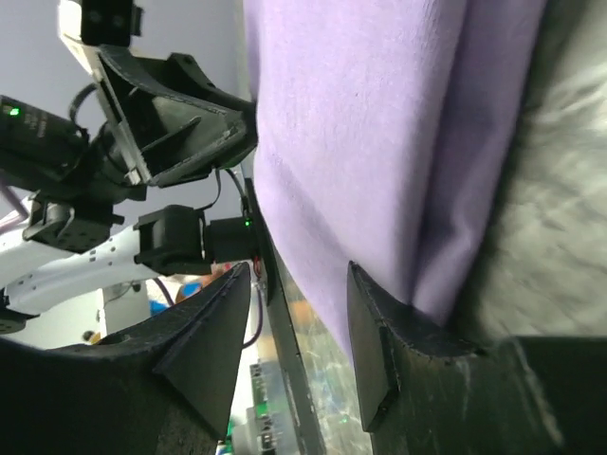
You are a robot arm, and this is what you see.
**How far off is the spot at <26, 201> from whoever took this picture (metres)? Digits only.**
0.380

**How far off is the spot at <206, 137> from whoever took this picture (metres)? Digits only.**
0.238

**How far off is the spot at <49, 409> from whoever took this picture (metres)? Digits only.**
0.043

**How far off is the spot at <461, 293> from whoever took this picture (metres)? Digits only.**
0.100

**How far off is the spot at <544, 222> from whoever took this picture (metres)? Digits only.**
0.071

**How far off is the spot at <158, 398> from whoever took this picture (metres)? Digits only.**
0.063

